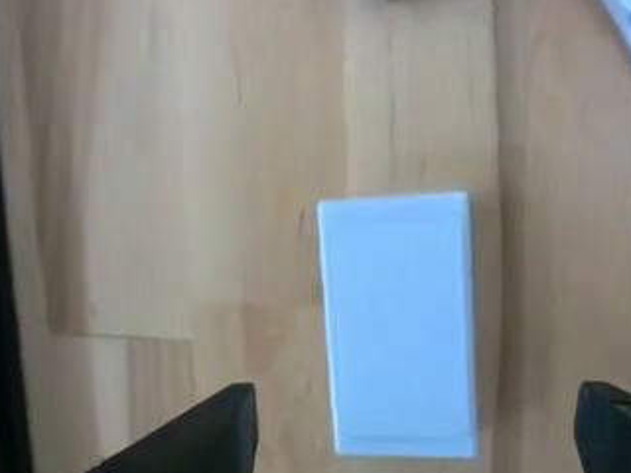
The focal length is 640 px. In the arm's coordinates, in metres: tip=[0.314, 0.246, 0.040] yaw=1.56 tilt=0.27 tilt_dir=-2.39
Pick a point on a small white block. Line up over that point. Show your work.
Small white block: at (399, 237)
Spot straight below the gripper: (438, 357)
Offset right in the picture ≈ -0.009 m
Offset up in the picture ≈ 0.027 m
Picture right, in the arm's axes = (cos(yaw), sin(yaw)) = (cos(1.56), sin(1.56)) = (0.011, 1.000)
Picture up, in the arm's axes = (-sin(yaw), cos(yaw)) = (-1.000, 0.011)
Move = offset right * picture right + offset up * picture up = -0.009 * (0.011, 1.000) + 0.027 * (-1.000, 0.011) = (-0.027, -0.009) m
Target = tip + move = (0.314, 0.246) + (-0.027, -0.009) = (0.287, 0.237) m
Distance to move = sqrt((-0.027)^2 + (-0.009)^2) = 0.028 m
Lined up to begin with (within 0.02 m)? 0.028 >= 0.02, so no
